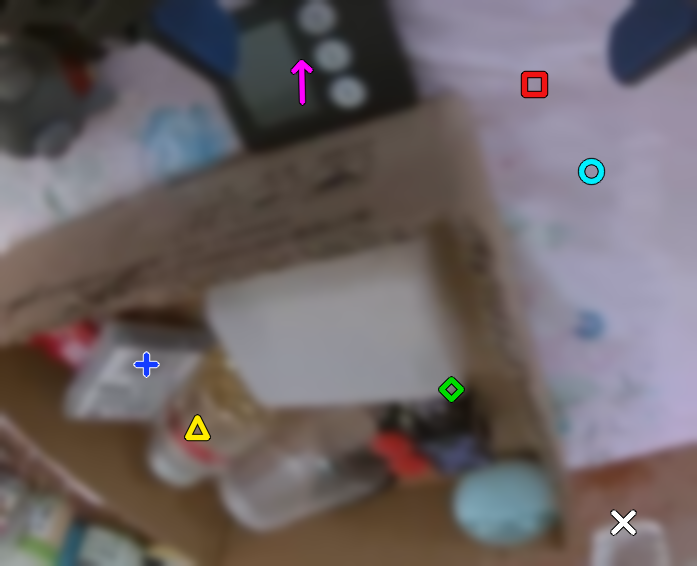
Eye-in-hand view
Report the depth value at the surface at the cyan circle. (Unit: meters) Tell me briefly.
Around 0.194 m.
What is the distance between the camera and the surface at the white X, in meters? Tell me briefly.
Estimated at 0.396 m.
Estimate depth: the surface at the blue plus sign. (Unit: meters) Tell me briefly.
0.249 m.
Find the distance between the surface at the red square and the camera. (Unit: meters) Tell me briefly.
That's 0.176 m.
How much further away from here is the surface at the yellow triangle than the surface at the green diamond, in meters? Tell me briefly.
That's about 0.043 m.
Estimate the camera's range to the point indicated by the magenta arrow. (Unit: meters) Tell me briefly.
Maybe 0.179 m.
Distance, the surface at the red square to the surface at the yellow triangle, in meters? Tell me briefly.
Roughly 0.197 m in a straight line.
